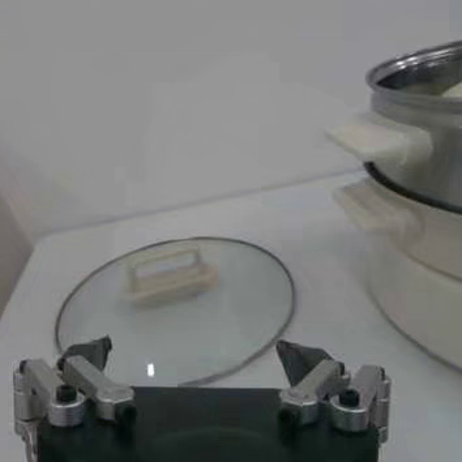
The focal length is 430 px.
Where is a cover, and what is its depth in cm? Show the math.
Location: (176, 307)
Opposite edges: (59, 311), (292, 311)
Size in the image = 292 - 59 = 233 px
True size ≈ 27.9 cm
Depth = focal length * true size / size in the image = 430 * 27.9 / 233 = 51.5 cm
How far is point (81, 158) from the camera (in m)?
0.695
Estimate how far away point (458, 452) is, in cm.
29.2
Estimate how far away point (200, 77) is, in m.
0.646
